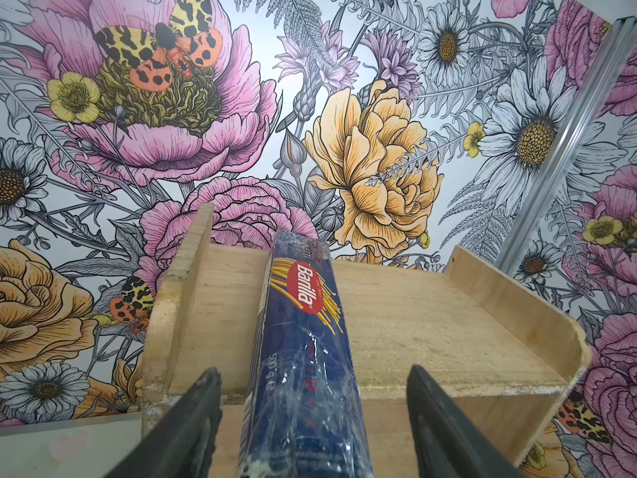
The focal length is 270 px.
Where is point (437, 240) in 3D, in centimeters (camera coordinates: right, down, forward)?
(29.5, 0.2, 66.9)

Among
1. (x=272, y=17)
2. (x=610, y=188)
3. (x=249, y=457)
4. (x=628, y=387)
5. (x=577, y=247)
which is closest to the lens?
(x=249, y=457)

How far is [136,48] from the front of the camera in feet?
1.16

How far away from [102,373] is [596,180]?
1.10 m

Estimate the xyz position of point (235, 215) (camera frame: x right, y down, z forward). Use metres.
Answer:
(-0.152, -0.040, 0.484)

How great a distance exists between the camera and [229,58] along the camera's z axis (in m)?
0.39

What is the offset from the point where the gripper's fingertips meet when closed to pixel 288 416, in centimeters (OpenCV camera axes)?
(-1.2, 3.0, 3.3)

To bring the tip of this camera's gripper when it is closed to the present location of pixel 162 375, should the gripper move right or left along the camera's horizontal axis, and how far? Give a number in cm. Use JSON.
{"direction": "left", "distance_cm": 9.2}

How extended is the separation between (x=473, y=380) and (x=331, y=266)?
16.5 centimetres

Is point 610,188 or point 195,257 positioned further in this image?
point 610,188

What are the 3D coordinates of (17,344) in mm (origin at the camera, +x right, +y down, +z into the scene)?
(-511, 168, 452)

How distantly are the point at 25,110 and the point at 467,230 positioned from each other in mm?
852

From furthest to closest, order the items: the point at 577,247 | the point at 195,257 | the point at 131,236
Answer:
1. the point at 577,247
2. the point at 131,236
3. the point at 195,257

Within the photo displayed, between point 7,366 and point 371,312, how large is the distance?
24.73 inches

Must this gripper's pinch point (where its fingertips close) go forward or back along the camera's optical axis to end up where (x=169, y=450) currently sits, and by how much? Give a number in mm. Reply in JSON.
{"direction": "back", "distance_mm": 31}

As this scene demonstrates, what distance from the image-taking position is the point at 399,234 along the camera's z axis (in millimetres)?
624

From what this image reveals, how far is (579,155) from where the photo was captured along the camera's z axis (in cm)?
62.9

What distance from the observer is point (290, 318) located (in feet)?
0.61

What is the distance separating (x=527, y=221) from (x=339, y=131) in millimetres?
572

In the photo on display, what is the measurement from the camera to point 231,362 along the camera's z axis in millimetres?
200

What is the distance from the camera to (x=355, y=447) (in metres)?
0.13

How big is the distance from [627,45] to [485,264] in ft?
1.94

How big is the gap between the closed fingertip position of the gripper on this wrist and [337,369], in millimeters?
73

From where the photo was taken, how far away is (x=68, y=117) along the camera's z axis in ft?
1.18

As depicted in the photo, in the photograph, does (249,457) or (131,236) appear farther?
(131,236)

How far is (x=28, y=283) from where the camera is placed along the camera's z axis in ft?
1.38

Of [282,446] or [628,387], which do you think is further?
[628,387]
